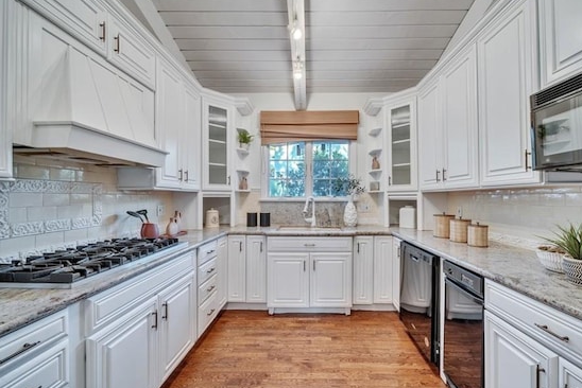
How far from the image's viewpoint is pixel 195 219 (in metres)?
3.21

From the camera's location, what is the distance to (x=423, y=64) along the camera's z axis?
3.23 m

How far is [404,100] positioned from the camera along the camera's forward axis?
3.15 m

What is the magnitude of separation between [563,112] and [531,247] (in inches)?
44.6

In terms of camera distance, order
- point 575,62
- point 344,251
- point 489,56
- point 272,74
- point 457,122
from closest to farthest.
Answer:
1. point 575,62
2. point 489,56
3. point 457,122
4. point 344,251
5. point 272,74

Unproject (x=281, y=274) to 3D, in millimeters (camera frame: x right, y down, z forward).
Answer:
(-87, 866, 2969)

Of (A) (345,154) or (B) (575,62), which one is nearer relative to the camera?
(B) (575,62)

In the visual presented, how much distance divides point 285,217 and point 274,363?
6.27ft

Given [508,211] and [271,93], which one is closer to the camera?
[508,211]

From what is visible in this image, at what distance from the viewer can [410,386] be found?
5.96ft

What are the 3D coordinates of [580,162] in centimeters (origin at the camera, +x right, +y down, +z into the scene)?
(121, -13, 108)

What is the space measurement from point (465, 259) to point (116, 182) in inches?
103

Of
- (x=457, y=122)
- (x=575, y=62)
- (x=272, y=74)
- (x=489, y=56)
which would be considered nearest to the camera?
(x=575, y=62)

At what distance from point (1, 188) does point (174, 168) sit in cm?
124

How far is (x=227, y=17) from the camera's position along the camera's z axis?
2.82 m

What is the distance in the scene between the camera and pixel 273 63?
3325 mm

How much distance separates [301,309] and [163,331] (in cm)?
162

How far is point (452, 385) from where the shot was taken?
168cm

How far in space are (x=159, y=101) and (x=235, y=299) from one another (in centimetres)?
212

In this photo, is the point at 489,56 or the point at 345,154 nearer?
the point at 489,56

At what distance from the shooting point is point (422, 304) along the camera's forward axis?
6.93ft

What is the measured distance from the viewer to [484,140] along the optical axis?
190 centimetres

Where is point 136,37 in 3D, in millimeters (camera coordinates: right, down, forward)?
(-1133, -1157, 2098)
